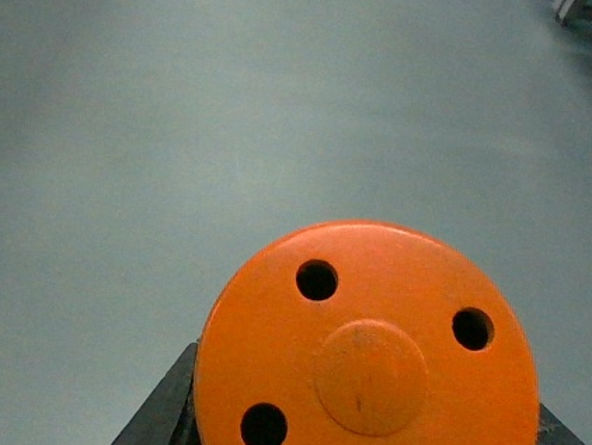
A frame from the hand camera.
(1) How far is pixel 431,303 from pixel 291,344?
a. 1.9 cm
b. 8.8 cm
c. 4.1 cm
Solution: a. 1.9 cm
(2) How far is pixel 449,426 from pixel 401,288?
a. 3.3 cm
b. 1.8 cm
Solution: b. 1.8 cm
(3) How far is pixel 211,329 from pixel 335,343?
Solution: 1.6 cm
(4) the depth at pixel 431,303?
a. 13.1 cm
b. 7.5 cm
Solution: b. 7.5 cm
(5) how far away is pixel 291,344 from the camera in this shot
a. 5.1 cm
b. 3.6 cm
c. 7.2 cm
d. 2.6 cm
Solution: c. 7.2 cm
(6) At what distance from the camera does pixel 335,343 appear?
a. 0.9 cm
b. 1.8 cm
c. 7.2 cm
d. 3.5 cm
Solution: c. 7.2 cm
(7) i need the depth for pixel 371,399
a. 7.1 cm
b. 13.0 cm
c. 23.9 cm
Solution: a. 7.1 cm
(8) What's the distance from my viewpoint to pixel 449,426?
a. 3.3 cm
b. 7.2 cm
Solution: b. 7.2 cm
